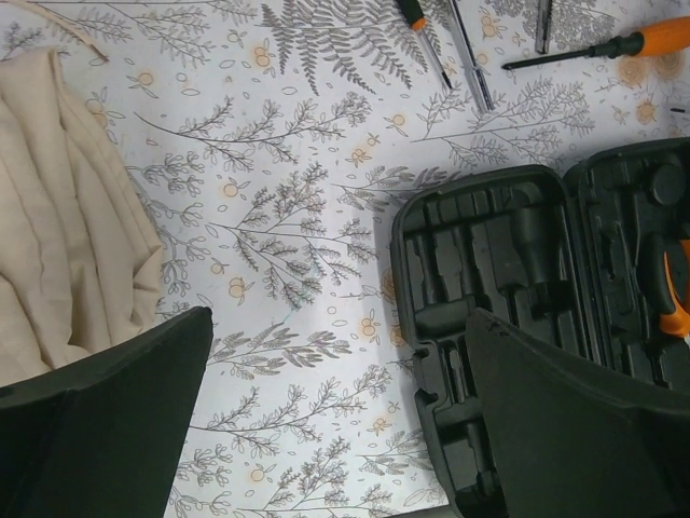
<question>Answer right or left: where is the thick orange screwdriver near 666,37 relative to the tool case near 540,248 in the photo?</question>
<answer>right</answer>
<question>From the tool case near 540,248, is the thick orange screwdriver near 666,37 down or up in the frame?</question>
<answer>up</answer>
